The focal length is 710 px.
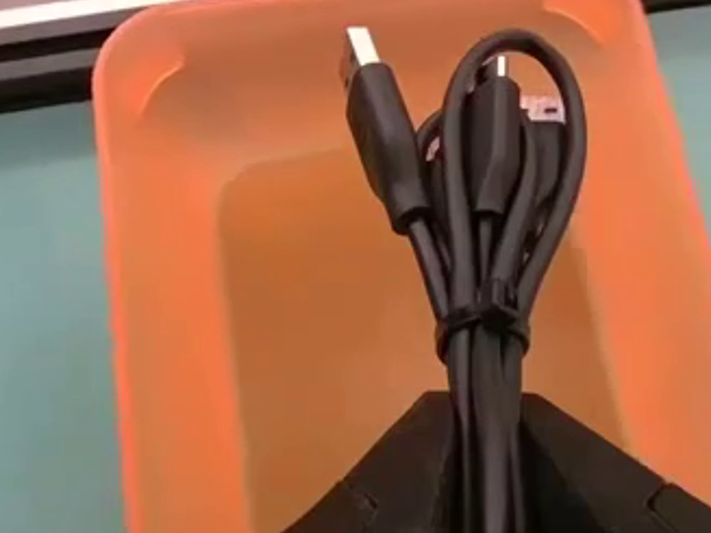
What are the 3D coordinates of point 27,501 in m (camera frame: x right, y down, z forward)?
(-0.095, 0.068, 0.210)

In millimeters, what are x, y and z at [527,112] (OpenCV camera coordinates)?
(32, -28, 128)

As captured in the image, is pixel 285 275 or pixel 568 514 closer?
pixel 568 514

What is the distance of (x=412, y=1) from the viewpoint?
18.5 cm

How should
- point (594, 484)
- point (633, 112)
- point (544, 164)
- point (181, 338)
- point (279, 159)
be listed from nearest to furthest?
point (594, 484), point (544, 164), point (633, 112), point (181, 338), point (279, 159)

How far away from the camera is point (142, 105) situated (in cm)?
18.8

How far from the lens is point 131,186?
17.8 cm

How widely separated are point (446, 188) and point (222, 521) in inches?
5.00

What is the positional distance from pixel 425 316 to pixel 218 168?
81mm

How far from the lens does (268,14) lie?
0.612 ft

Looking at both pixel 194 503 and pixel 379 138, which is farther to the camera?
pixel 194 503

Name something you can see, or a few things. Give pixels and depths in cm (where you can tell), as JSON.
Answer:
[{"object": "orange bin", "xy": [164, 292], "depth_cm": 18.8}, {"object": "bundled black cable", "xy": [477, 159]}]

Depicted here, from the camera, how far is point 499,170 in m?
0.118

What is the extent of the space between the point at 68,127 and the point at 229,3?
9.2cm

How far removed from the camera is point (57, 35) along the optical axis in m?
0.243

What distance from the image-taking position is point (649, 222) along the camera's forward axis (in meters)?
0.171

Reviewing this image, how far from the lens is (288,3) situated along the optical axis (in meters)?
0.185

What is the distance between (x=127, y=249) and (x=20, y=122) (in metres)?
0.111
